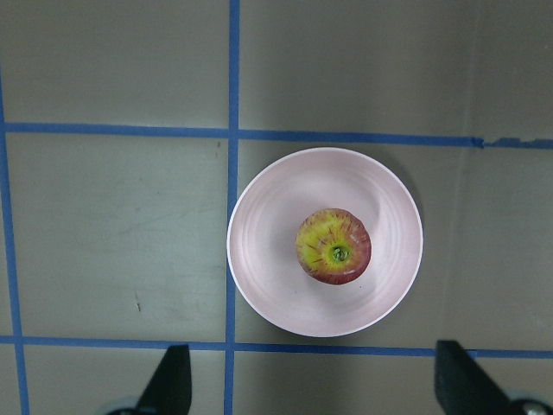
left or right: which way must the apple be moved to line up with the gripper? Left
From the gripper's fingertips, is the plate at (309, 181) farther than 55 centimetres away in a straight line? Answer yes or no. No
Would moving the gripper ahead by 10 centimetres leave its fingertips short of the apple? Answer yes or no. Yes
